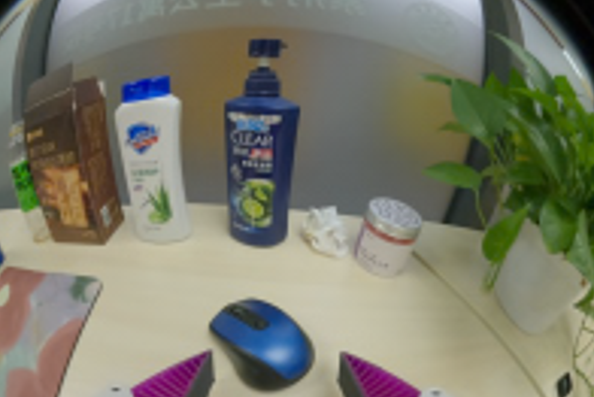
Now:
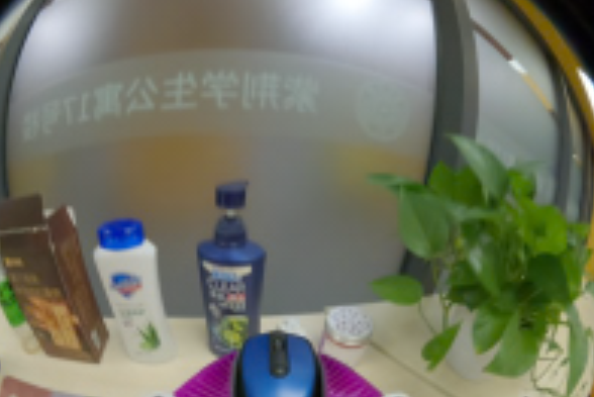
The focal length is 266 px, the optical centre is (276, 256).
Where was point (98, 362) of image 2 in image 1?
[104, 243]
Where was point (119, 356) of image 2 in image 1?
[128, 236]
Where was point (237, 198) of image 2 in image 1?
[272, 48]
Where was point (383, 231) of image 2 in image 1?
[437, 149]
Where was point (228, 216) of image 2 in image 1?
[261, 66]
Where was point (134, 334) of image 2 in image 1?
[144, 202]
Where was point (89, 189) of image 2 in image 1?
hidden
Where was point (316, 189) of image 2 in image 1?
[366, 87]
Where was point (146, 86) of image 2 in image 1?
out of view
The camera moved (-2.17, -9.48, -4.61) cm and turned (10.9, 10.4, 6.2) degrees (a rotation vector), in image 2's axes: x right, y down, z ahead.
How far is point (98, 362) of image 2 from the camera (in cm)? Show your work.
Same point in image 1: (104, 243)
Lens distortion: too large to triangulate
Depth by eye ≈ 30.4 cm
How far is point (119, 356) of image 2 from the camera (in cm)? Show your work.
Same point in image 1: (128, 236)
Lens distortion: too large to triangulate
Depth by eye ≈ 32.9 cm
